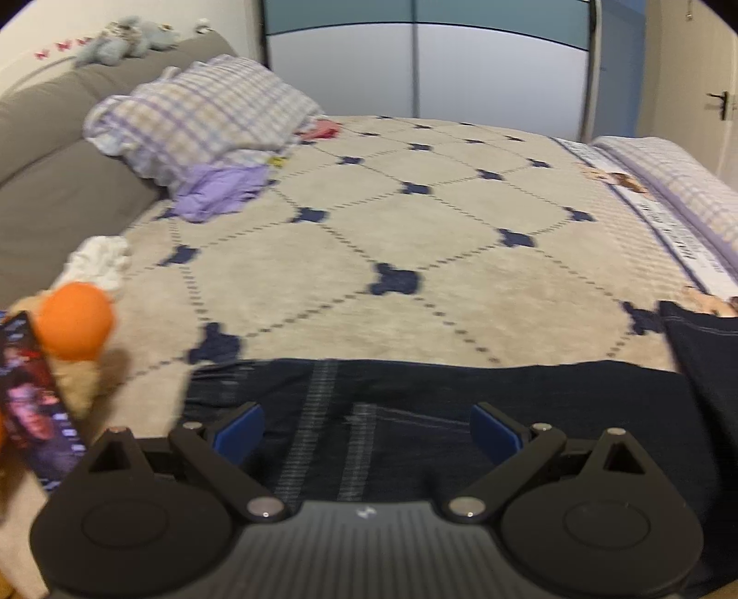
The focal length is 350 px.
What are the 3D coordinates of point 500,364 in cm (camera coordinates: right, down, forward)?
(11.4, 3.4, 27.6)

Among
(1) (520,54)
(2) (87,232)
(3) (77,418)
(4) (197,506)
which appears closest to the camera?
(4) (197,506)

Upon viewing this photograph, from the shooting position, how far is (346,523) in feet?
0.182

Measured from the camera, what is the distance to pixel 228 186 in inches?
21.61

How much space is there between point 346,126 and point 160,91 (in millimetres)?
639

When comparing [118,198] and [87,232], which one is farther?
[118,198]

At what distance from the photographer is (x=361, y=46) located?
1.231 metres

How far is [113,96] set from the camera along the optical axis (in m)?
0.446

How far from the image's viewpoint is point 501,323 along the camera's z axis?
0.312m

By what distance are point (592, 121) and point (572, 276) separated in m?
1.550

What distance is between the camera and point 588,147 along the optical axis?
0.949 metres

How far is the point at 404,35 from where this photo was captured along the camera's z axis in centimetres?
115.9

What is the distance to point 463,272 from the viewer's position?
37.4 cm

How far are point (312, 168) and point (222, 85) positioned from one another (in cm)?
33.0

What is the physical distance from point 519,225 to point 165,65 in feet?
3.011

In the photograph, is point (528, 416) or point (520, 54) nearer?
point (528, 416)

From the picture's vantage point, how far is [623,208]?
548 mm

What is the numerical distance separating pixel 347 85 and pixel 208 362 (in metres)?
1.626

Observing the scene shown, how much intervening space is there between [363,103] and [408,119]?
1.771 ft

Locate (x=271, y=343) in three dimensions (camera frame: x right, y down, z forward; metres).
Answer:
(-0.086, 0.017, 0.307)

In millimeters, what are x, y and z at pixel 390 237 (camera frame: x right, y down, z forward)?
(32, -114, 440)

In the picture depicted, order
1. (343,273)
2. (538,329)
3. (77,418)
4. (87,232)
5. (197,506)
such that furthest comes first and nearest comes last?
(87,232)
(343,273)
(538,329)
(77,418)
(197,506)

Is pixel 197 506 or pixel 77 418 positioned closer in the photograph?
pixel 197 506
